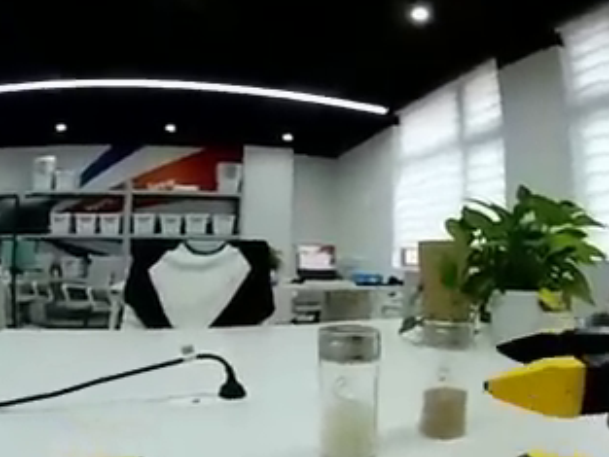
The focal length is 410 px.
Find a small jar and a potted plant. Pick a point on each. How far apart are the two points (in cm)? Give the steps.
Small jar: at (349, 349), depth ≈ 33.4 cm
Potted plant: at (530, 251), depth ≈ 80.7 cm
Offset in the image plane ≈ 42.0 cm
Depth offset = 80.7 − 33.4 = 47.3 cm
Total distance = √(offset in the image plane² + depth offset²) = √(42.0² + 47.3²) = 63.3 cm
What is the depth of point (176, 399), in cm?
48.5
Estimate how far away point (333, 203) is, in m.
5.549
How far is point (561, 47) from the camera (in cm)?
222.8
